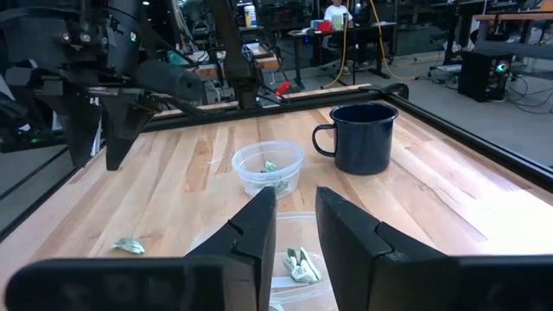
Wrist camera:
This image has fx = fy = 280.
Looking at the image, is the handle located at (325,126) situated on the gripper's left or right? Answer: right
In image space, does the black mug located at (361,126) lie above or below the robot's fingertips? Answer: above
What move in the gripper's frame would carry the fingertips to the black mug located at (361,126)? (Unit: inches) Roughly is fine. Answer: right by 4; down by 2; forward by 11
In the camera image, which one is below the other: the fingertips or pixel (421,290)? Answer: pixel (421,290)
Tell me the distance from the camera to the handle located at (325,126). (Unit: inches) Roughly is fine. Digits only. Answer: 18
